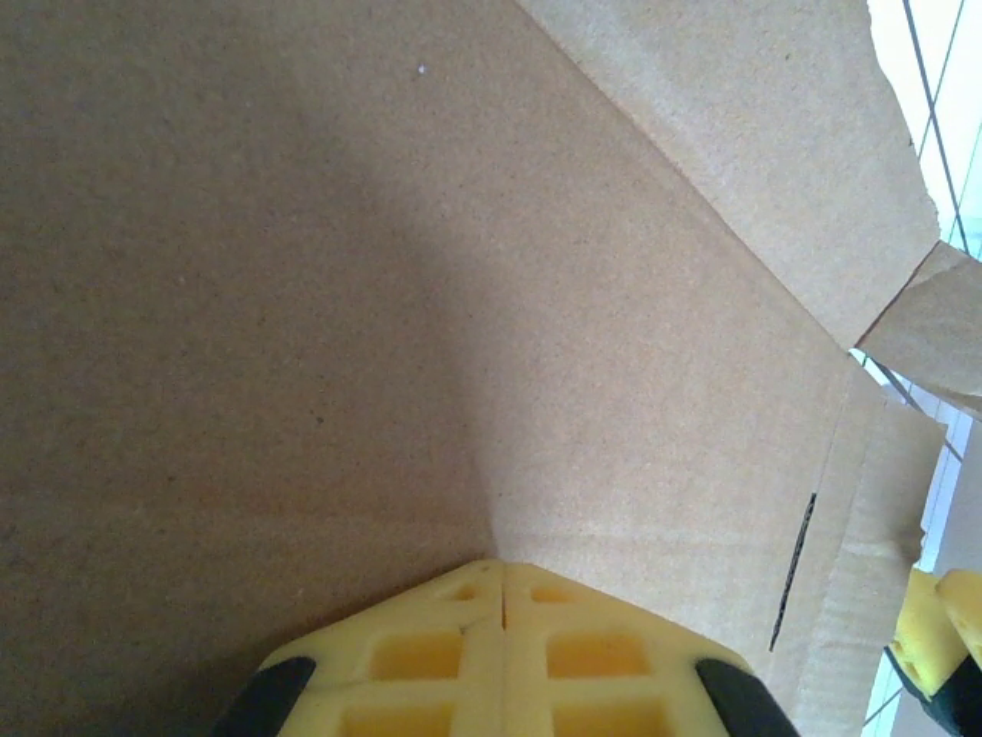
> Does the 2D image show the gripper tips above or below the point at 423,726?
Above
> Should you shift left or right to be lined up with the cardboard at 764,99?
right
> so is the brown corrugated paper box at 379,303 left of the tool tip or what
Yes
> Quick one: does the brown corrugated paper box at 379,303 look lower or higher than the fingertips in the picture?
Higher
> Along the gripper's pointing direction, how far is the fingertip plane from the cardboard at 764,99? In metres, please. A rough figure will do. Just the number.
0.07
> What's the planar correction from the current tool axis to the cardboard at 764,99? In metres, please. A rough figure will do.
0.06 right; 0.07 up
